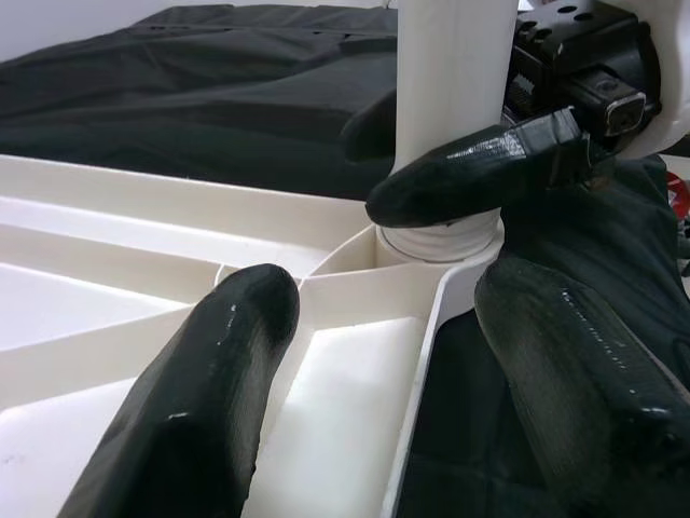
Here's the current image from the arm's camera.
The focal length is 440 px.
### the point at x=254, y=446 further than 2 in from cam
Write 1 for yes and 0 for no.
1

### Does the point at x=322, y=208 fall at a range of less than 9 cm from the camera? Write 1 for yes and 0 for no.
0

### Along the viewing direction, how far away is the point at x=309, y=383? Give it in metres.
I'd say 0.163 m.

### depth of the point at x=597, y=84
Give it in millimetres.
Approximately 134 mm.

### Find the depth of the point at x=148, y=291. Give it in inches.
Close to 8.4 in.

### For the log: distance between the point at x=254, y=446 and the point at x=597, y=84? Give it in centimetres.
~14.2 cm

